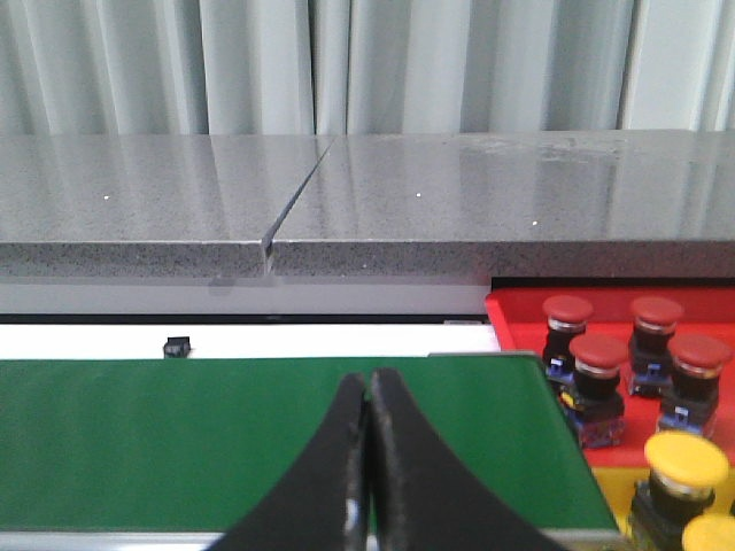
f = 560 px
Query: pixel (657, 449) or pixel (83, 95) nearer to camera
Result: pixel (657, 449)
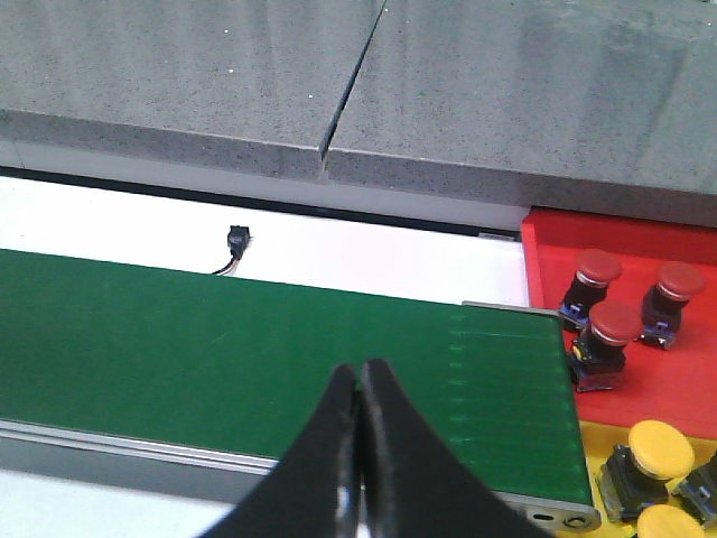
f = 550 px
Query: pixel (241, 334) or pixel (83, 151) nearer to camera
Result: pixel (241, 334)
